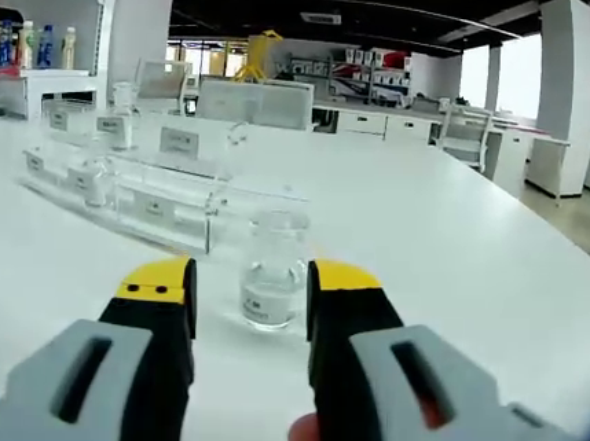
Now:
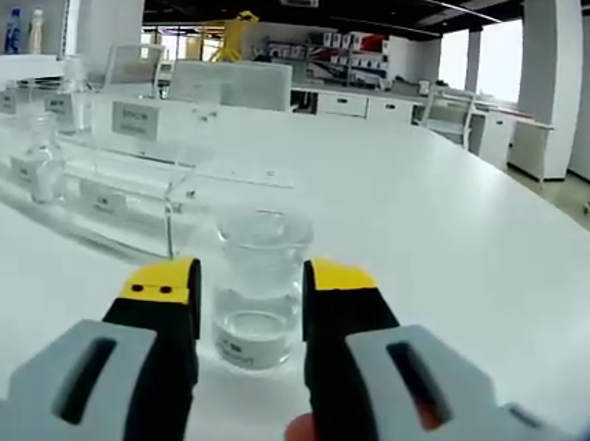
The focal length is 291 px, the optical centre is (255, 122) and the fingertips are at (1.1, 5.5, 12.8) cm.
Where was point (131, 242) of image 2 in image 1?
[175, 239]
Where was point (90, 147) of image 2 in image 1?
[138, 162]
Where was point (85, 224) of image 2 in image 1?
[136, 225]
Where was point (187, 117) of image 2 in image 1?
[223, 141]
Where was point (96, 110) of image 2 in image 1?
[145, 132]
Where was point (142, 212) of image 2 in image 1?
[186, 215]
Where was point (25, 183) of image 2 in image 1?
[80, 190]
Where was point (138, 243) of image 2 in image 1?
[181, 240]
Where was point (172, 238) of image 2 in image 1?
[210, 235]
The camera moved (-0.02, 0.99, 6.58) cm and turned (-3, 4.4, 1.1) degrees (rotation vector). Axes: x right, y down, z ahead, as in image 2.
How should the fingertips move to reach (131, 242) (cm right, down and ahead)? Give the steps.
In image 1: (175, 239)
Lens distortion: too large to triangulate
Estimated depth: about 20.8 cm
Right of the camera: about -10.2 cm
Down from the camera: about 9.9 cm
From the fingertips = (right, down, depth) - fingertips = (-10.2, 9.9, 20.8) - (1.1, 5.5, 12.8) = (-11.3, 4.4, 8.0) cm
Between the fingers? no
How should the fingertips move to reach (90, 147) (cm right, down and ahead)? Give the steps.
In image 1: (138, 162)
Lens distortion: too large to triangulate
Estimated depth: about 24.2 cm
Right of the camera: about -15.6 cm
Down from the camera: about 2.4 cm
From the fingertips = (right, down, depth) - fingertips = (-15.6, 2.4, 24.2) - (1.1, 5.5, 12.8) = (-16.7, -3.1, 11.4) cm
Between the fingers? no
